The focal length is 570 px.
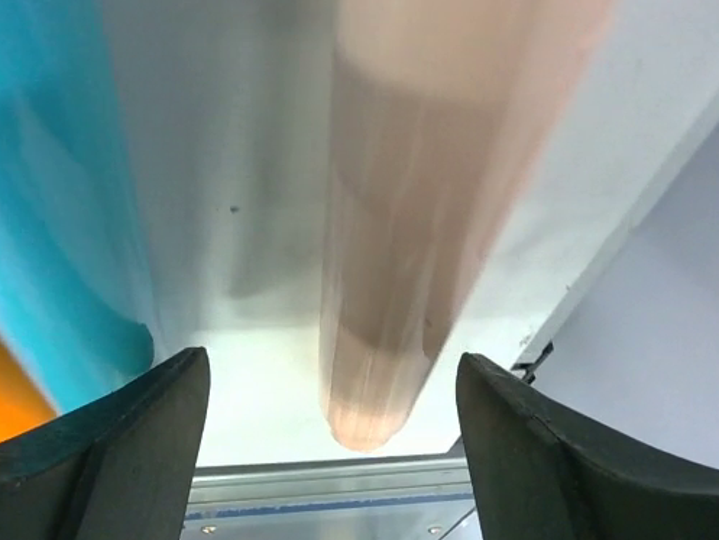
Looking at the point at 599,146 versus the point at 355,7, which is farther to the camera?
the point at 599,146

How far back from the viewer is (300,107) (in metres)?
0.111

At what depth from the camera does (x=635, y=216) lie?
15.7cm

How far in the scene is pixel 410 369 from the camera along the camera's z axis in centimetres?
20.1

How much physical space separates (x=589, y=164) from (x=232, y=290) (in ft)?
0.316

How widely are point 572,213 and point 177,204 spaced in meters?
0.098

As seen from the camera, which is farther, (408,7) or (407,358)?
(407,358)

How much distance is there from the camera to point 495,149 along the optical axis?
0.126 m

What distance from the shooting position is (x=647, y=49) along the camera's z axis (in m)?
0.111

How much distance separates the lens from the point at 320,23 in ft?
0.322

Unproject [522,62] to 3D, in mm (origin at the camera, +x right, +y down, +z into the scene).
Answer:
(31, -39, 109)

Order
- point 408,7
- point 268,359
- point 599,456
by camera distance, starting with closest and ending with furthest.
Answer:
point 599,456, point 408,7, point 268,359

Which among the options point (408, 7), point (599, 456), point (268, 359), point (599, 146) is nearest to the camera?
point (599, 456)

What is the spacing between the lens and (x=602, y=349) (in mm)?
233

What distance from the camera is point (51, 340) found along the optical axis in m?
0.116

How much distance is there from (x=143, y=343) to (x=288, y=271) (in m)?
0.042

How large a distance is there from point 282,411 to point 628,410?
140 millimetres

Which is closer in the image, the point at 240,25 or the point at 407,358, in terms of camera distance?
the point at 240,25

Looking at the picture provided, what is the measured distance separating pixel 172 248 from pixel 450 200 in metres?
0.068

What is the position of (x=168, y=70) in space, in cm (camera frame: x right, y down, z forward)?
(-3.4, -3.5, 10.0)

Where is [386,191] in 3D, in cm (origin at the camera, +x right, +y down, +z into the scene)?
(0.6, -1.8, 13.1)

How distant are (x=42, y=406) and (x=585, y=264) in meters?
0.156

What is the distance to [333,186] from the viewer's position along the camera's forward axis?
0.419ft
